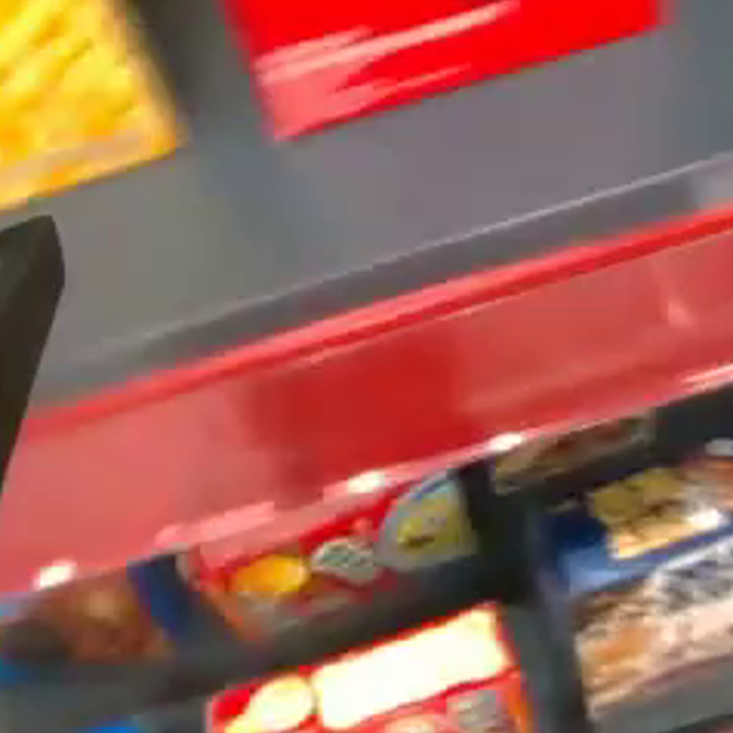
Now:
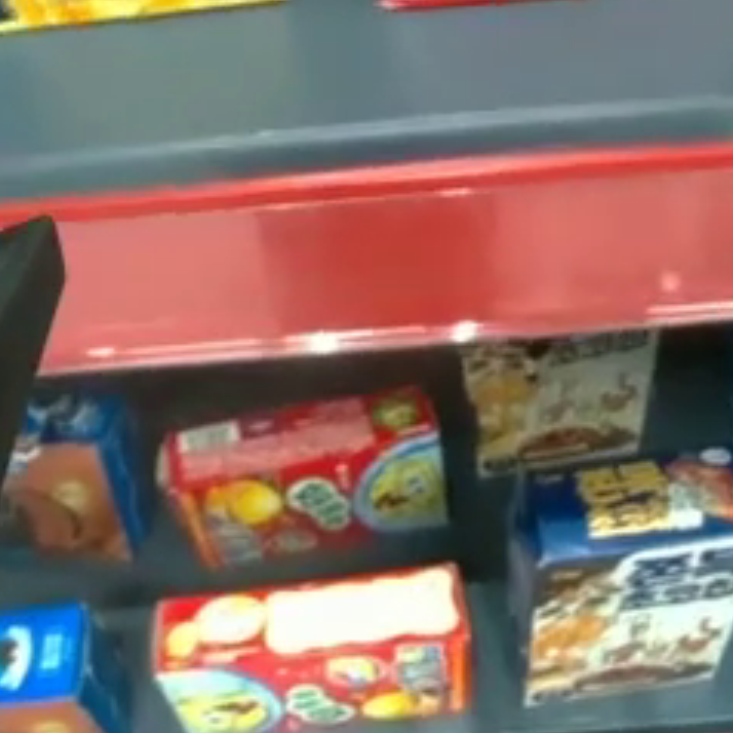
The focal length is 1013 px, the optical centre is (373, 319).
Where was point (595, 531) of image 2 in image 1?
[618, 552]
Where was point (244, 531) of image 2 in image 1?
[278, 603]
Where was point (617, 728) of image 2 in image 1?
[686, 723]
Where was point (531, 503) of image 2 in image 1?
[549, 534]
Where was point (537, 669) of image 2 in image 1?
[593, 686]
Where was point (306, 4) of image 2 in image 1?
[203, 147]
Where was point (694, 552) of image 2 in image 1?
[720, 551]
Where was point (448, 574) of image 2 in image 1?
[486, 613]
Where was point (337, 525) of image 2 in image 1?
[367, 577]
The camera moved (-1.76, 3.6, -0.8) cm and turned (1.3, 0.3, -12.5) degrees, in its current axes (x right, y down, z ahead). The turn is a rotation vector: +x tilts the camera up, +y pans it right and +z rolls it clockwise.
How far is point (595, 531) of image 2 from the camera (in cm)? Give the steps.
Match in image 1: (618, 552)
Lens distortion: small
Without the rotation = (618, 552) rotated by (-1.3, -0.3, 12.5) degrees = (555, 623)
Shift in y = 623 - 531 = 92 px
Pixels from centre = 623 - 319 = 304 px
Depth = (focal length * move down - pixels from centre * move ahead) / shift = (1013 * 3.6 - 304 * (-0.8)) / 92 = (3646.8 - (-243.2)) / 92 = 3890 / 92 = 42.3 cm
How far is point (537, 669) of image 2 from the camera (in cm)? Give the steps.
Match in image 1: (593, 686)
Lens distortion: small
Without the rotation = (593, 686) rotated by (-1.3, -0.3, 12.5) degrees = (502, 751)
Shift in y = 751 - 669 = 82 px
Pixels from centre = 751 - 319 = 432 px
Depth = (focal length * move down - pixels from centre * move ahead) / shift = (1013 * 3.6 - 432 * (-0.8)) / 82 = (3646.8 - (-345.6)) / 82 = 3992.4 / 82 = 48.7 cm
